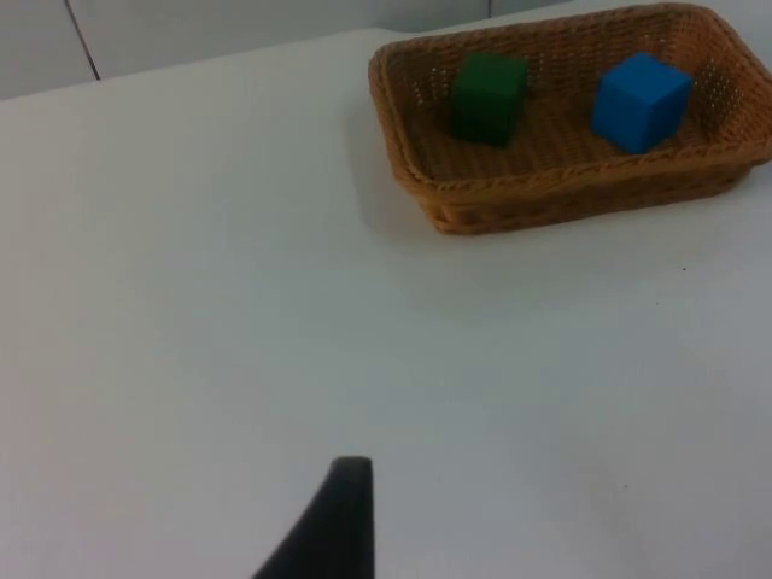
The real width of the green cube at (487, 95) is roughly 6.0cm.
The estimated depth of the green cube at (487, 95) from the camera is 56.4cm.
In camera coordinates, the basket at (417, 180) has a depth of 49.6cm.
